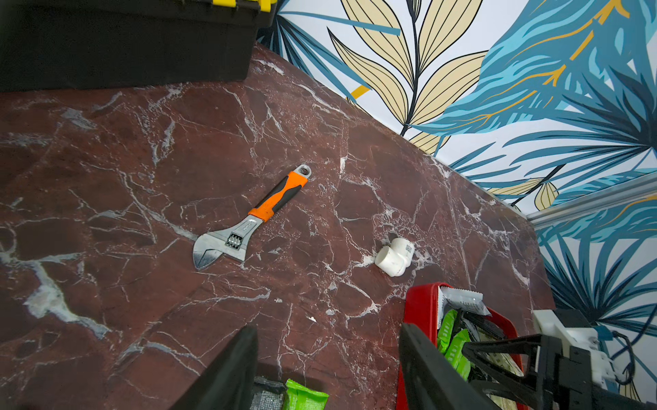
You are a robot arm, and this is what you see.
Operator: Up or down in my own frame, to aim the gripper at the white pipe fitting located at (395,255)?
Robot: Go down.
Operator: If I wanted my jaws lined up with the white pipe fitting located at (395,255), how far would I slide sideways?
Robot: About 0.104 m right.
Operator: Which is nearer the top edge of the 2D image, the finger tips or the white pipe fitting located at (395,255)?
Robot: The white pipe fitting located at (395,255) is nearer the top of the 2D image than the finger tips.
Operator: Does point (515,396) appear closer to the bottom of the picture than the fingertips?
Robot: Yes.
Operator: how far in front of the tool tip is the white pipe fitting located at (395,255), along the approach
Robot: About 0.218 m, forward only.
